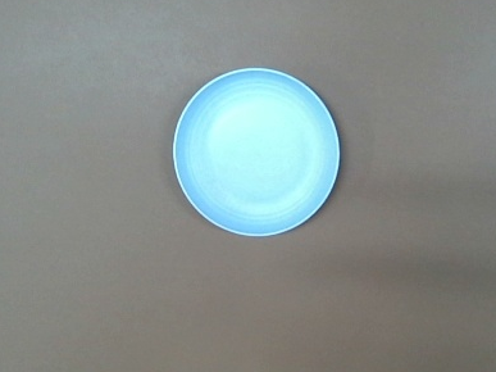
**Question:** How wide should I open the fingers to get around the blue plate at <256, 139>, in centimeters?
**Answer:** ~20.0 cm.

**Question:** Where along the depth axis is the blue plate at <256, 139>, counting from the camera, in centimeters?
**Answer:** ~61.0 cm.

